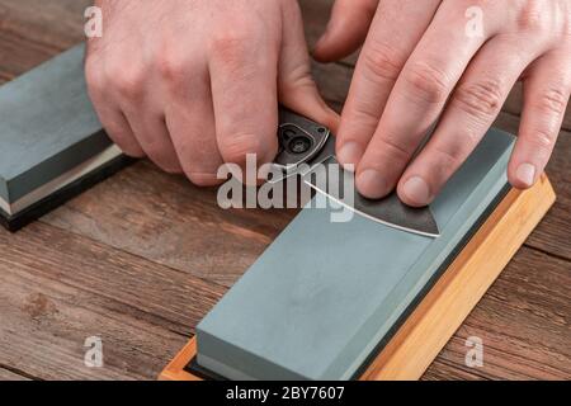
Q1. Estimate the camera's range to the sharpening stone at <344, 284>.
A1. approx. 68.9 cm

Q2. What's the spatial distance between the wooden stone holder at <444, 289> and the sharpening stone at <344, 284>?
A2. approx. 6.3 cm

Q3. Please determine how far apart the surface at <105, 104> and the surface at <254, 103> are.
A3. approx. 8.3 cm

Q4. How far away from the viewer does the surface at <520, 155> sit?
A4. approx. 72.0 cm

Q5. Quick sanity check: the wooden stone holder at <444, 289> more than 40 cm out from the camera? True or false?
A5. true

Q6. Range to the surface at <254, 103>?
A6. approx. 74.1 cm

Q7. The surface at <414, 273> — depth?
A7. approx. 70.7 cm

